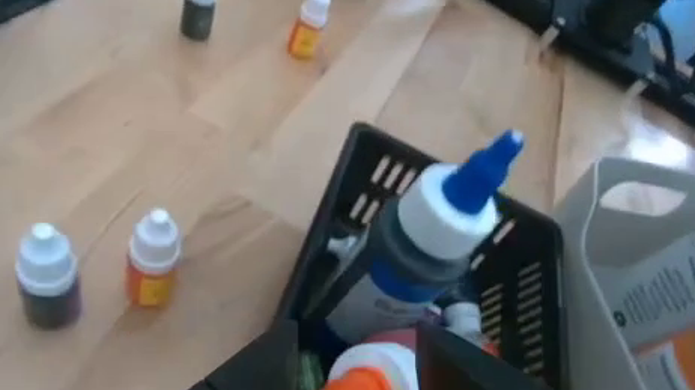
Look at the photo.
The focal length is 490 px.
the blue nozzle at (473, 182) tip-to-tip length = 2.6 cm.
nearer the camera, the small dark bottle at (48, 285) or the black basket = The small dark bottle.
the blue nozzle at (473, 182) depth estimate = 13.6 cm.
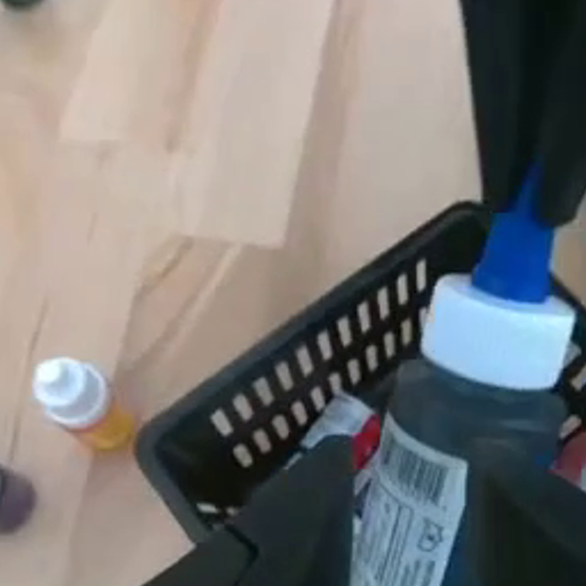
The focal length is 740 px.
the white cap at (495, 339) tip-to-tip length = 2.6 cm.
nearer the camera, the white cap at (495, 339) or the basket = The white cap.
